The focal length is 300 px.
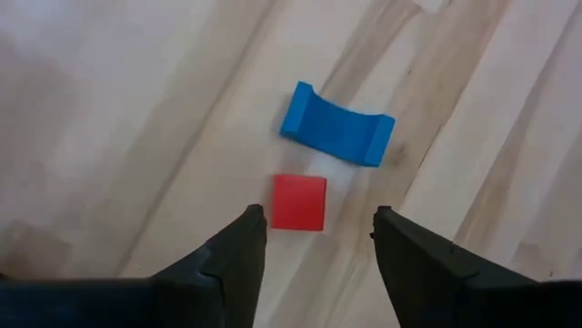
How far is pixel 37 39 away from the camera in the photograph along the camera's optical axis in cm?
17.7

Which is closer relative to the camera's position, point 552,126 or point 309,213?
point 309,213

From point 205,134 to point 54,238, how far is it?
114mm

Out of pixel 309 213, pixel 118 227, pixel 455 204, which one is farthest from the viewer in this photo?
pixel 455 204

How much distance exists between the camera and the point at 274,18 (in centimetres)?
19.1

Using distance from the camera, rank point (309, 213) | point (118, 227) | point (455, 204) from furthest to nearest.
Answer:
point (455, 204) > point (118, 227) > point (309, 213)

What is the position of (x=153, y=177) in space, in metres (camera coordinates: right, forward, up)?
(-0.089, 0.186, -0.006)

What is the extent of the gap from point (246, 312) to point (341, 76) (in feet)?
0.524

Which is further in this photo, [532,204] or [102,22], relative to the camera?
[532,204]

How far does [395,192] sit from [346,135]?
0.188 feet

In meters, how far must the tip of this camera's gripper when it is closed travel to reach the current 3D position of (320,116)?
0.086

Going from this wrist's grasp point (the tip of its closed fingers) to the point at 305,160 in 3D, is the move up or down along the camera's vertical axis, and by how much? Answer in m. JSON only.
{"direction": "up", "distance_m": 0.023}

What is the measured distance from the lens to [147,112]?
18.5 cm

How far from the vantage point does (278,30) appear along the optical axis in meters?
0.191

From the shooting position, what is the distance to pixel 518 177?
0.210m

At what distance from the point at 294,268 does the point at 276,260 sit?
0.042ft

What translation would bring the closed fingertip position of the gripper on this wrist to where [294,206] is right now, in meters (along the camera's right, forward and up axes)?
(-0.010, 0.054, -0.003)

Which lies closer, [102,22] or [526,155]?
[102,22]

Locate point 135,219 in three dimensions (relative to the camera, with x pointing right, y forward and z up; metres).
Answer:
(-0.100, 0.185, -0.033)

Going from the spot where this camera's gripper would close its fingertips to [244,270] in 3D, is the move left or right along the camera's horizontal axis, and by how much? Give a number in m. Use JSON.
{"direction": "left", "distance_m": 0.023}

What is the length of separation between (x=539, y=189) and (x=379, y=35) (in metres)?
0.161

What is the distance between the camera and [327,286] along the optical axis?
0.650 ft

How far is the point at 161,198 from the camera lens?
0.187m

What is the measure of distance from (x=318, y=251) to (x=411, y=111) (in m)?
0.114

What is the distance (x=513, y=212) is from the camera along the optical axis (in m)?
0.210

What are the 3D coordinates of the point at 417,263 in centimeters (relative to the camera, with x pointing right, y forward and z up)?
(3.1, 7.3, -2.4)

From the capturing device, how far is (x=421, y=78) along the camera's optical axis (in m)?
0.201
